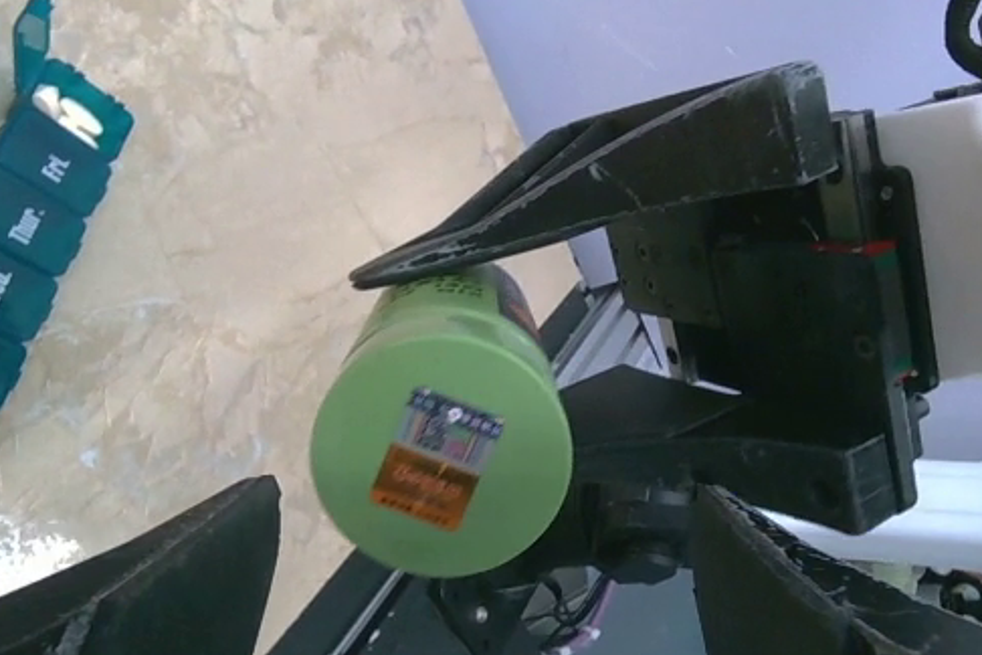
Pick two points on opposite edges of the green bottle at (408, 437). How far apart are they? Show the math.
Physical span ≈ 4.8 cm
Endpoints: (311, 466), (558, 395)
Span in pixels = √((558 − 311)² + (466 − 395)²) = 257 px
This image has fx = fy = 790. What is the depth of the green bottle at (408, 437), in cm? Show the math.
Depth = focal length × physical span ÷ span in pixels = 790 × 4.8 ÷ 257 = 14.8 cm
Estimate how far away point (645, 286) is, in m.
0.233
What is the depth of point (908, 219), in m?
0.159
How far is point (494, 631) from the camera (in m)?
0.489
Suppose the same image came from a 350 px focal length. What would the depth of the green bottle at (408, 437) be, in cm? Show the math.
Depth = focal length × physical span ÷ span in pixels = 350 × 4.8 ÷ 257 = 6.5 cm
